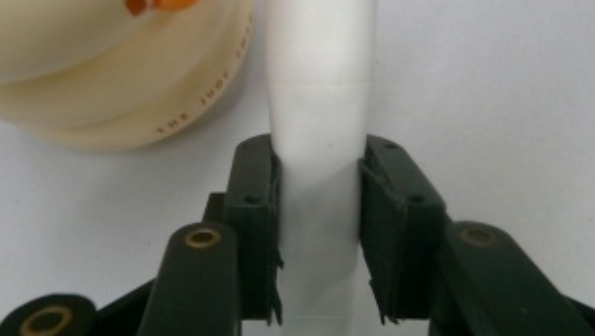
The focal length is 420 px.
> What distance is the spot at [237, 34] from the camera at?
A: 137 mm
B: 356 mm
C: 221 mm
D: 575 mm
A
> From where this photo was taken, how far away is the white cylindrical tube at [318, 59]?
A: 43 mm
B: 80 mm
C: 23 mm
B
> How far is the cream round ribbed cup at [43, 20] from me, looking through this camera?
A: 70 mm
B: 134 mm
A
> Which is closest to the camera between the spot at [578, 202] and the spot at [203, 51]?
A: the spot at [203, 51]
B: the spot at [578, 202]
A
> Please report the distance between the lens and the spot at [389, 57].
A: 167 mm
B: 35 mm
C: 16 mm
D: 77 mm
A
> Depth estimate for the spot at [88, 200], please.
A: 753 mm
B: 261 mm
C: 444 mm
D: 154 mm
D
